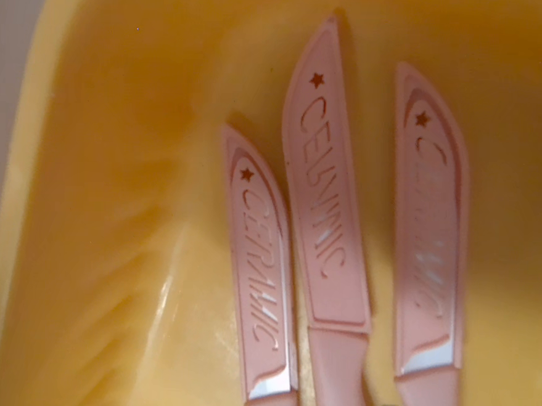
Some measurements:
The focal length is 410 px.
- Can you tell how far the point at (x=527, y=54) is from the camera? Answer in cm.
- 11.0 cm
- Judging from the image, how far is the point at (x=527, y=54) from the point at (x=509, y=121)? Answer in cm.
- 1.8 cm
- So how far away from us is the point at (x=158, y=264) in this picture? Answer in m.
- 0.146 m
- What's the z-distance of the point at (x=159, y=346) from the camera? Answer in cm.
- 15.4 cm
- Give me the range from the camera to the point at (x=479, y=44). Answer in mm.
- 114 mm
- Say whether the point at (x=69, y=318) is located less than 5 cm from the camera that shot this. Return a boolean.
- false
